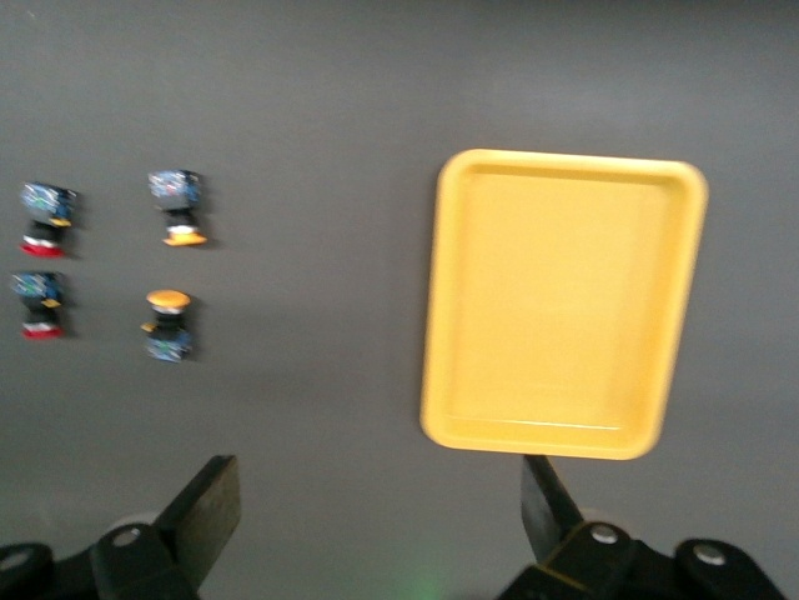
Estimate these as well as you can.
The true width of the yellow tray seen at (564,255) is 26.7 cm.
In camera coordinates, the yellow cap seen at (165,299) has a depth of 53.8 cm.
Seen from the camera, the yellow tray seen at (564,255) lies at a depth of 52.4 cm.
